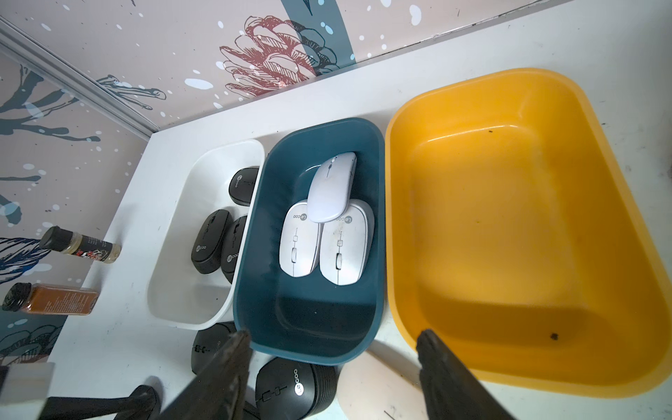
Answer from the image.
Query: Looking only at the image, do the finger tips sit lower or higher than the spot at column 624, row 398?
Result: Higher.
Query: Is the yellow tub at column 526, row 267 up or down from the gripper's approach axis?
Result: Down.
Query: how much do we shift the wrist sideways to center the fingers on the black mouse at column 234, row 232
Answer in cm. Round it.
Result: Left: 15cm.
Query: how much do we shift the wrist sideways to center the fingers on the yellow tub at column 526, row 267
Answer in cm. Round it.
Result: Right: 18cm.
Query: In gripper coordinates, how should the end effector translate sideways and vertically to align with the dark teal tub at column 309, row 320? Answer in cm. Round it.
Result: Left: 3cm, down: 15cm.
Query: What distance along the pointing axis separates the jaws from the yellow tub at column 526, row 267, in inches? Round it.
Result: 4in.
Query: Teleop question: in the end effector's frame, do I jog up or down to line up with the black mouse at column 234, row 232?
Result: Down.
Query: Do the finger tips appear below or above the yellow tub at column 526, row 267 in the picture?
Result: Below.
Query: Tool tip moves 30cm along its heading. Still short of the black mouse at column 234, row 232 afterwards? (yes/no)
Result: No.
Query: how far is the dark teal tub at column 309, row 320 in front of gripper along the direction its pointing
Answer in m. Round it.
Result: 0.13m.
